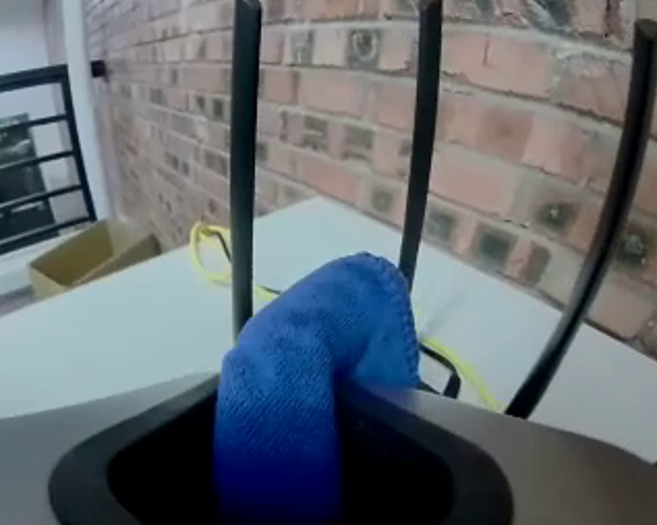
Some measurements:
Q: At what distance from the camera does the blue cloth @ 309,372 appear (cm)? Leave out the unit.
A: 10
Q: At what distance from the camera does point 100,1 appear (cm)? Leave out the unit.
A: 88
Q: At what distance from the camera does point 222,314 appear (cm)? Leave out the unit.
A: 26
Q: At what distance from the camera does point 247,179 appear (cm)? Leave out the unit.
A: 13
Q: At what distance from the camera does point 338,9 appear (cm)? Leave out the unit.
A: 32
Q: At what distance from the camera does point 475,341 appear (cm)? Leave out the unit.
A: 26
